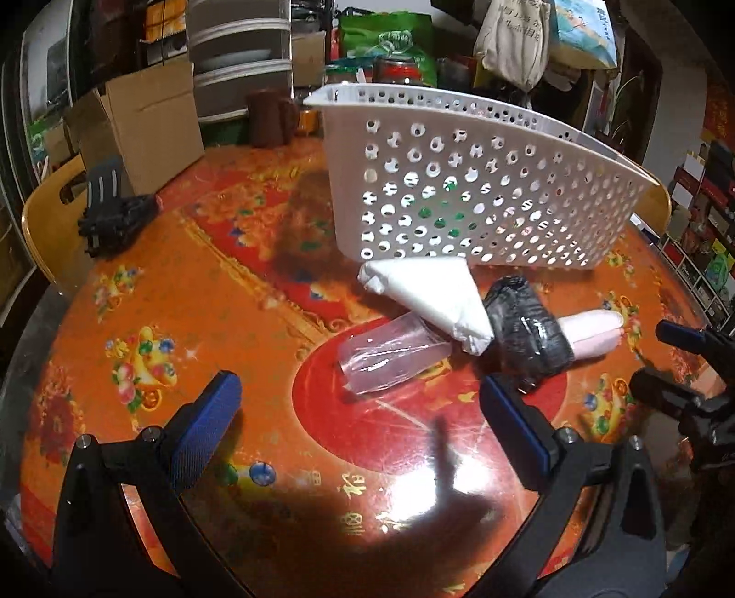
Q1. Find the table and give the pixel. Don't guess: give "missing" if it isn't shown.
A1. (193, 295)

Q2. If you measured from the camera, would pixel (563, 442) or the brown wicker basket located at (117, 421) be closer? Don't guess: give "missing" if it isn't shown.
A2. missing

